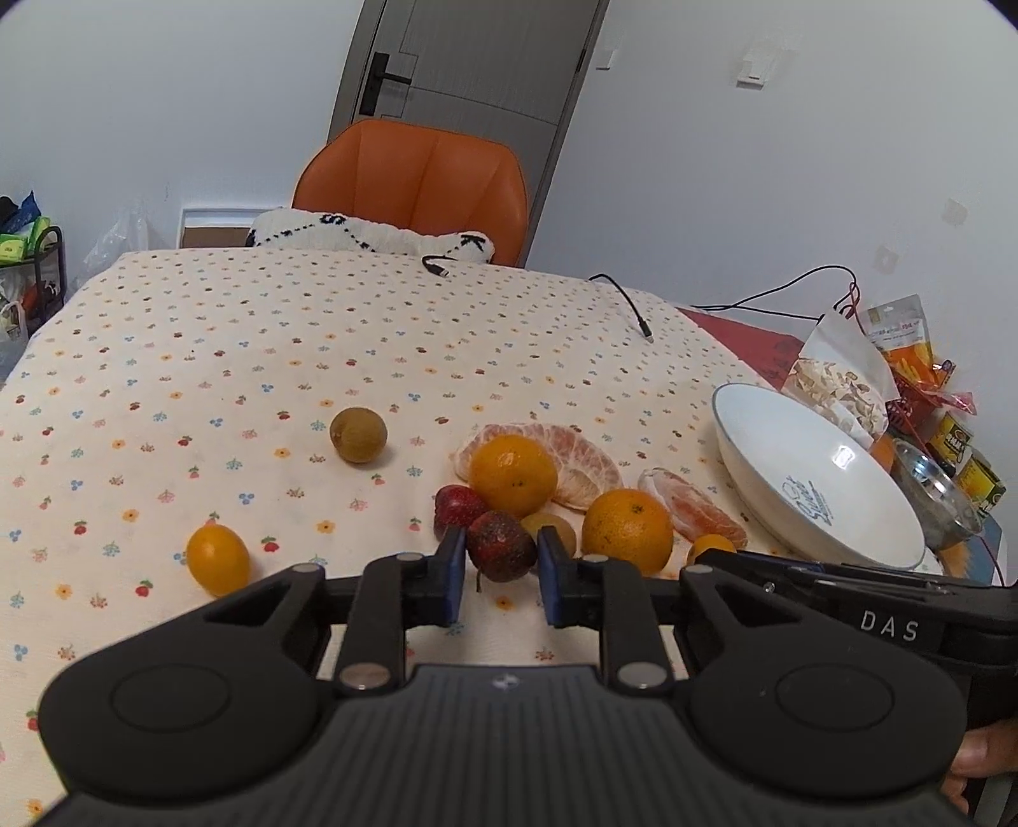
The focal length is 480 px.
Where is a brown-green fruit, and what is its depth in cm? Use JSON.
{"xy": [358, 434], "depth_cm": 21.4}
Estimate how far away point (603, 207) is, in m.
1.490
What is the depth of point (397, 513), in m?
0.206
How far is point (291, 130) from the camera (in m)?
1.259
